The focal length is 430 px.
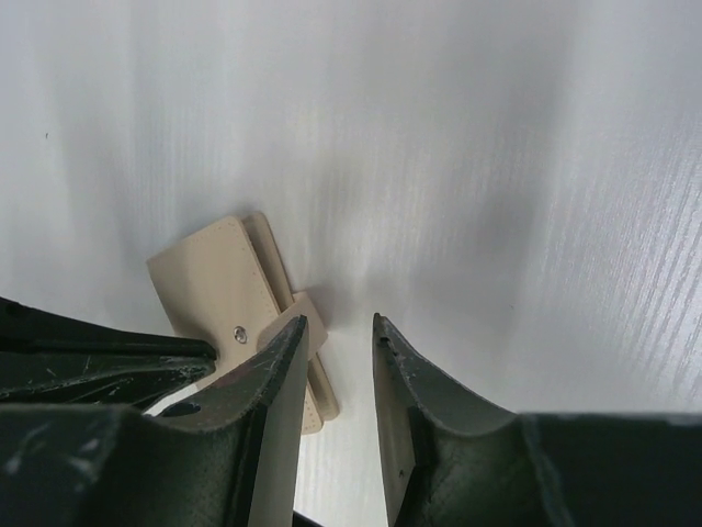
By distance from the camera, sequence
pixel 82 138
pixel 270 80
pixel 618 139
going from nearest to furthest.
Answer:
pixel 618 139 → pixel 270 80 → pixel 82 138

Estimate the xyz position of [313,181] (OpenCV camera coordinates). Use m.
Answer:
(-0.016, -0.036, 0.182)

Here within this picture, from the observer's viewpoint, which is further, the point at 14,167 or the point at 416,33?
the point at 14,167

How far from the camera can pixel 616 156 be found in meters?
0.131

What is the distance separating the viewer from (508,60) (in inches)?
5.47

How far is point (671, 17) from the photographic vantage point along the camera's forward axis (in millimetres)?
118

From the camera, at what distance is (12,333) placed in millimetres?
162

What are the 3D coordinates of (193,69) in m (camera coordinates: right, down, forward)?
(-0.073, -0.092, 0.199)

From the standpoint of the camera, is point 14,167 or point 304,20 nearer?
point 304,20

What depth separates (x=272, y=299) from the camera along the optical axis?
0.638ft

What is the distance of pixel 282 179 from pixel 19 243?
0.238 meters

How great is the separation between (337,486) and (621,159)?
189 mm

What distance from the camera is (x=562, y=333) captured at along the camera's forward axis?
150 millimetres

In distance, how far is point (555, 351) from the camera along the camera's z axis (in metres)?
0.152

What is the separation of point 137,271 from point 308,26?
0.167 metres

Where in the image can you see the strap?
(314, 325)

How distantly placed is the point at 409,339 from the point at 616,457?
0.147 meters

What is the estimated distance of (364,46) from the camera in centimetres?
16.0
